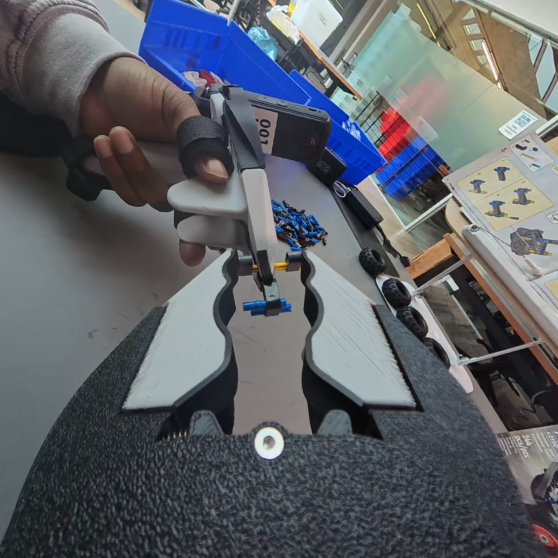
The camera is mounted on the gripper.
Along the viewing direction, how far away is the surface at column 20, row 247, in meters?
0.16

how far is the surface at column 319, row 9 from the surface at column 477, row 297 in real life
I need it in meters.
4.17

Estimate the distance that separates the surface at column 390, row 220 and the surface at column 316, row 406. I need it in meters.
4.19

